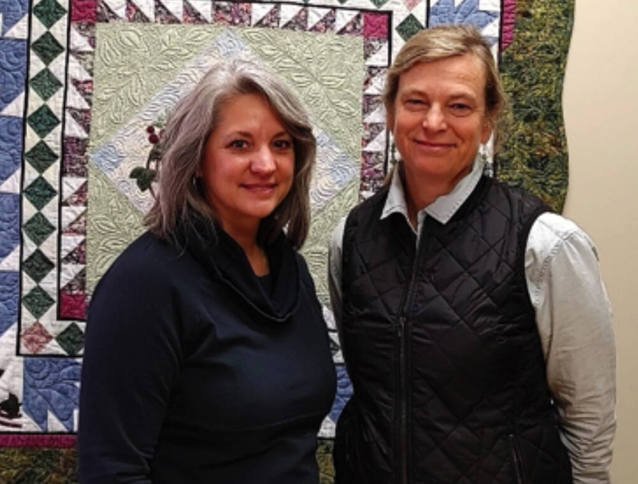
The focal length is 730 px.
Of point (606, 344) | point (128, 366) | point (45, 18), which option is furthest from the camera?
point (45, 18)

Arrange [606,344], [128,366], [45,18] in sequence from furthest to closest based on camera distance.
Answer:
[45,18] > [606,344] > [128,366]

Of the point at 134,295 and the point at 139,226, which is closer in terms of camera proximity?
the point at 134,295

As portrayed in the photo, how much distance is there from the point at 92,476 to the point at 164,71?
1.09 meters

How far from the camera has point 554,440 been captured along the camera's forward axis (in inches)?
50.6

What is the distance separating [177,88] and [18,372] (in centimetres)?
81

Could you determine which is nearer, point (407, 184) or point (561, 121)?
point (407, 184)

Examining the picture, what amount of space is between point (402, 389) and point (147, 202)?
89cm

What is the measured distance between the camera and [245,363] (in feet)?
3.82

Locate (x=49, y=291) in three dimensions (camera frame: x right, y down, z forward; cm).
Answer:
(-67, 12, 183)

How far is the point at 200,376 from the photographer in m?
1.14

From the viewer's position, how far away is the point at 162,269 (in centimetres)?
113

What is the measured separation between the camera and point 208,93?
3.92 feet

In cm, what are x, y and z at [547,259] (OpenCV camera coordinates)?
(39, 3, 125)

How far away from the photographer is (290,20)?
6.12 feet

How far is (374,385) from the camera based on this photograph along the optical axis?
4.32ft

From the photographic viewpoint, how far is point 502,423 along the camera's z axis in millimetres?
1249

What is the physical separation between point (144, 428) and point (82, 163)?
94 centimetres

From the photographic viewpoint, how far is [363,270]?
4.52 ft

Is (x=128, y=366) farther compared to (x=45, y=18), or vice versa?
(x=45, y=18)

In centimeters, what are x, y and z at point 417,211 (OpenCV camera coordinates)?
(19, -6, 139)

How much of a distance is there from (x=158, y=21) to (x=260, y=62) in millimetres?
272

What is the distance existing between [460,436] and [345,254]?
1.37 feet
